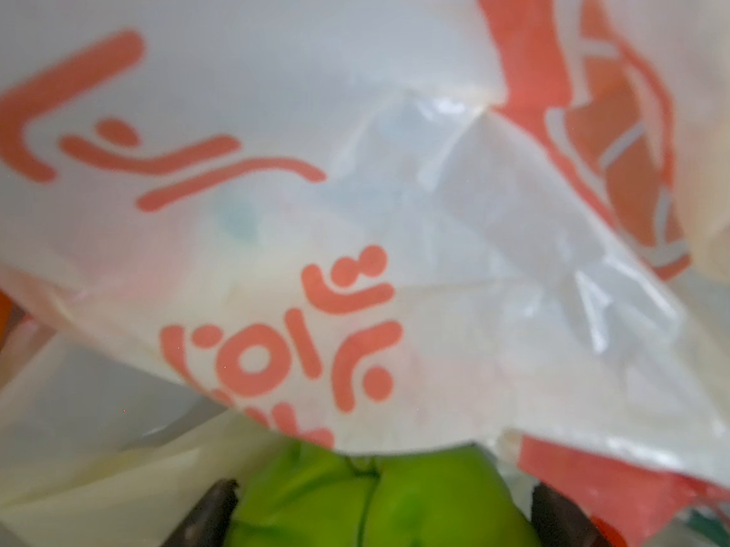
1. Is it the surface at (119,495) or the surface at (245,499) that's farther from the camera?
A: the surface at (245,499) B: the surface at (119,495)
B: the surface at (119,495)
2. What's the range from the camera to the surface at (597,500)?
A: 89.2 cm B: 20.3 cm C: 42.6 cm D: 9.7 cm
D: 9.7 cm
3. What depth does the camera see the surface at (56,521) at?
A: 10.9 cm B: 6.0 cm
A: 10.9 cm
4. Say the depth of the surface at (113,444).
A: 31.0 cm B: 18.8 cm C: 11.4 cm
C: 11.4 cm
5. For this image, determine the depth of the surface at (117,522).
A: 23.0 cm B: 11.1 cm
B: 11.1 cm
6. distance from camera to the surface at (21,426)?
A: 23.0 cm B: 11.1 cm C: 47.6 cm D: 5.3 cm
B: 11.1 cm
